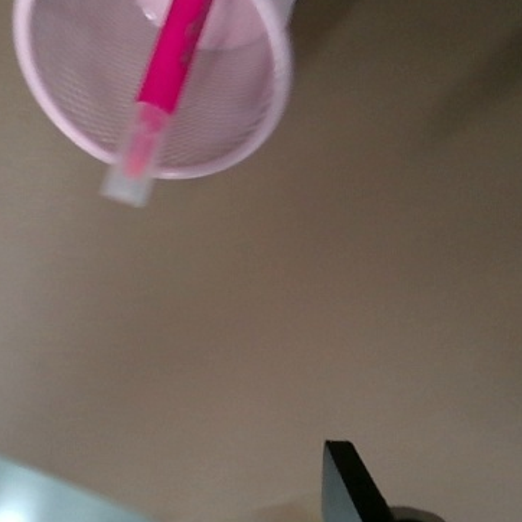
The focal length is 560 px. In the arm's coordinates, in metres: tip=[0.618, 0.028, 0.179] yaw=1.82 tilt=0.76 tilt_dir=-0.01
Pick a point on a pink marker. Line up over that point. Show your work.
Pink marker: at (180, 19)
Going straight down, the gripper lands at: (253, 118)
Gap right in the image ≈ -0.020 m
Gap up in the image ≈ 0.076 m
Image right, in the arm's axes = (cos(yaw), sin(yaw)) = (cos(1.82), sin(1.82)) = (-0.247, 0.969)
Image up, in the arm's axes = (-sin(yaw), cos(yaw)) = (-0.969, -0.247)
Move = gap right × image right + gap up × image up = -0.020 × (-0.247, 0.969) + 0.076 × (-0.969, -0.247) = (-0.069, -0.038) m
Target = tip + move = (0.618, 0.028) + (-0.069, -0.038) = (0.549, -0.010) m
Length of the move = √((-0.069)² + (-0.038)²) = 0.079 m
Lined up before the move (within 0.02 m)? 0.079 ≥ 0.02, so no
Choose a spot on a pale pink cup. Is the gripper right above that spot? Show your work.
Pale pink cup: at (55, 105)
Going straight down, the gripper lands at: (253, 118)
Gap right in the image ≈ -0.054 m
Gap up in the image ≈ 0.061 m
Image right, in the arm's axes = (cos(yaw), sin(yaw)) = (cos(1.82), sin(1.82)) = (-0.247, 0.969)
Image up, in the arm's axes = (-sin(yaw), cos(yaw)) = (-0.969, -0.247)
Move = gap right × image right + gap up × image up = -0.054 × (-0.247, 0.969) + 0.061 × (-0.969, -0.247) = (-0.046, -0.067) m
Target = tip + move = (0.618, 0.028) + (-0.046, -0.067) = (0.572, -0.039) m
Length of the move = √((-0.046)² + (-0.067)²) = 0.081 m
Lined up (within 0.02 m)? 0.081 ≥ 0.02, so no
